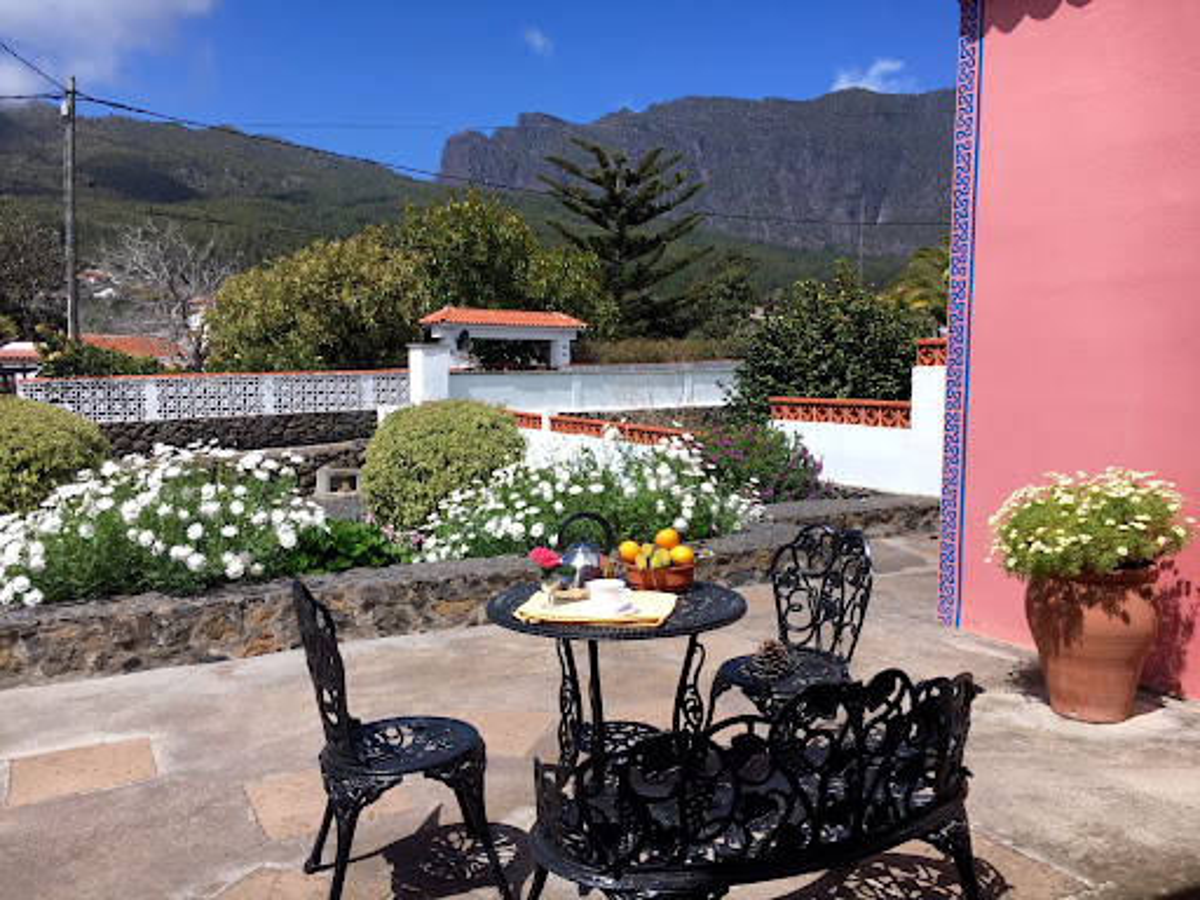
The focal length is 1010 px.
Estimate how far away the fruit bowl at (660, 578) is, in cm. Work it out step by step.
Edge pixels: (626, 578), (694, 577)
True span ≈ 25.7 cm
Apparent span = √((694 - 626)² + (578 - 577)²) = 68 px
Distance from the camera = focal length · true span / apparent span = 1010 · 25.7 / 68 = 381.7 cm
